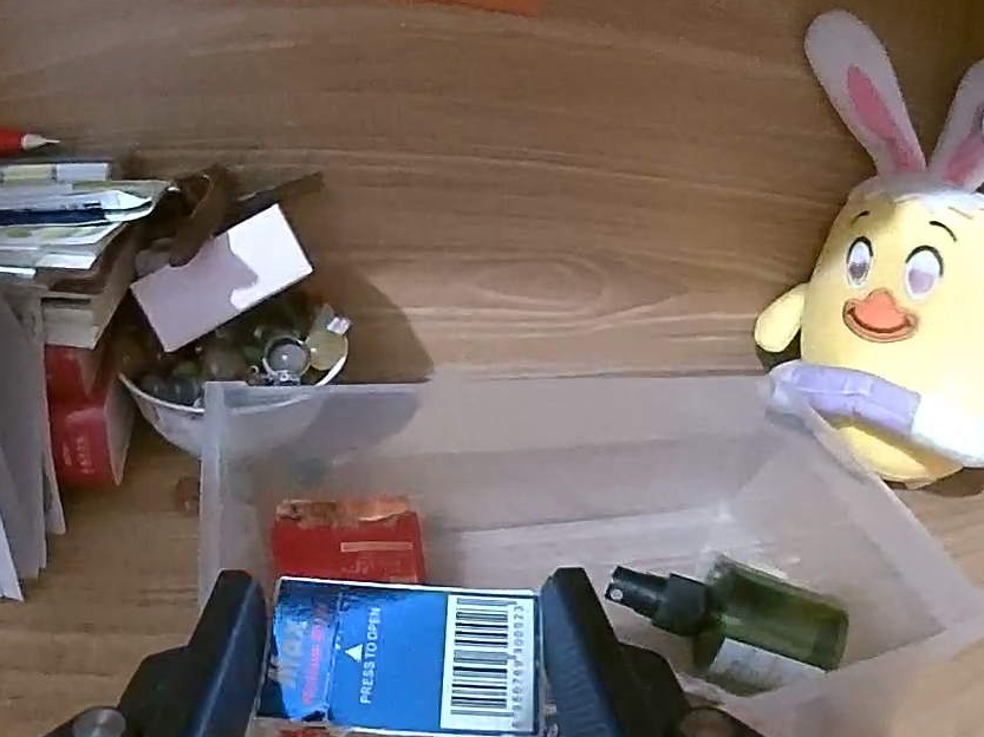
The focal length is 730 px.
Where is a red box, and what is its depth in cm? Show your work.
Pixel: (347, 547)
Opposite edges: (271, 540), (422, 540)
Apparent size = 422 - 271 = 151 px
Actual size ~ 5.6 cm
Depth = focal length * actual size / apparent size = 730 * 5.6 / 151 = 27.1 cm
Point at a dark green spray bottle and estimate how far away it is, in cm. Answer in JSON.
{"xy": [749, 624], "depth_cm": 23.2}
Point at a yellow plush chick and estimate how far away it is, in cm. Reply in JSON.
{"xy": [914, 340], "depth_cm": 31.2}
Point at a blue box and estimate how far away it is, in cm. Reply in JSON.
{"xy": [406, 671], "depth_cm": 11.7}
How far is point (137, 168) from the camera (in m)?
0.329
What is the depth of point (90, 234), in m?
0.226
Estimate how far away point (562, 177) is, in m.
0.373
